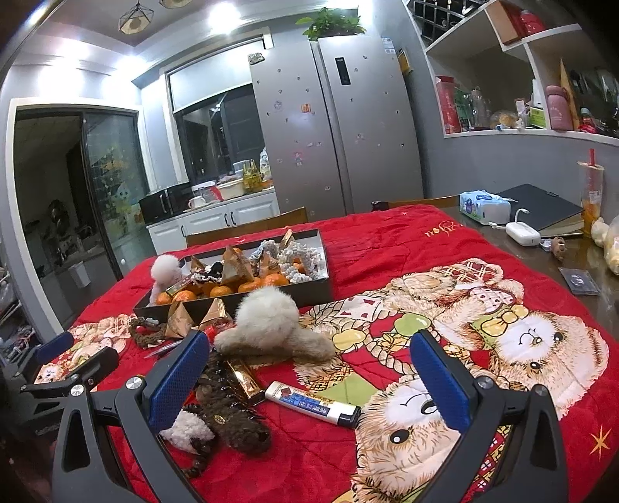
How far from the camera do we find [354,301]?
0.919 feet

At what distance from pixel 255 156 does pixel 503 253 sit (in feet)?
6.915

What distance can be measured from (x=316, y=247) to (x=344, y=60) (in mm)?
1248

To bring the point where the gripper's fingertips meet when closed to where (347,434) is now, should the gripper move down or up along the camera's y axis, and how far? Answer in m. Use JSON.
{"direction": "down", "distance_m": 0.084}

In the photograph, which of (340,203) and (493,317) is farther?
(340,203)

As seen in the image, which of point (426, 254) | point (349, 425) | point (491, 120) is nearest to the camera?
point (349, 425)

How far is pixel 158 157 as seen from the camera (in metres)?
1.901

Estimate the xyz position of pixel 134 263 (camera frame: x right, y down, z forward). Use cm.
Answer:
(-159.0, 0.6, 174.2)

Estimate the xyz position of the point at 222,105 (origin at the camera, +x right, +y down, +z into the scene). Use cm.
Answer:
(-82.8, -150.3, 180.1)

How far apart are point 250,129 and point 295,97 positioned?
3.189ft

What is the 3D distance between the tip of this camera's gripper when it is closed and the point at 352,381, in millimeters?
86

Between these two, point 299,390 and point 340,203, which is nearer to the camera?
point 299,390

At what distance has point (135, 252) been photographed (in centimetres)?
177.1

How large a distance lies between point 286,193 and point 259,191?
1.756ft

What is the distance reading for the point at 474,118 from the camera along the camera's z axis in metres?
0.729

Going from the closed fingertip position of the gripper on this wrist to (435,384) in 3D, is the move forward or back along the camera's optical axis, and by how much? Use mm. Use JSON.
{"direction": "back", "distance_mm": 54}

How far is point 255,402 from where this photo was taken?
0.560 ft

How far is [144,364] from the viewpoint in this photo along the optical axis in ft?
0.749

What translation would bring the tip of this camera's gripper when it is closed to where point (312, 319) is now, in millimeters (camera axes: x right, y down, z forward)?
(2, 29, 142)

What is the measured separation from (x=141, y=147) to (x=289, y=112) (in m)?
1.803

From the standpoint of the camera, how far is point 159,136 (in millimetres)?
1809

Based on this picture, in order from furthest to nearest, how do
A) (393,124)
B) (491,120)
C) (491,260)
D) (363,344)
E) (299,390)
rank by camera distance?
(393,124) → (491,120) → (491,260) → (363,344) → (299,390)

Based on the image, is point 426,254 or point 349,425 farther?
point 426,254

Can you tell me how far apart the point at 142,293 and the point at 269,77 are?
1284mm

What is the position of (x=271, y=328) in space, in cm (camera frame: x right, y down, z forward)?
(-3.2, 5.4, 18.9)

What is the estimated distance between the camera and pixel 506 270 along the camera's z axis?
0.248 metres

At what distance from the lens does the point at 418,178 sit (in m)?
1.252
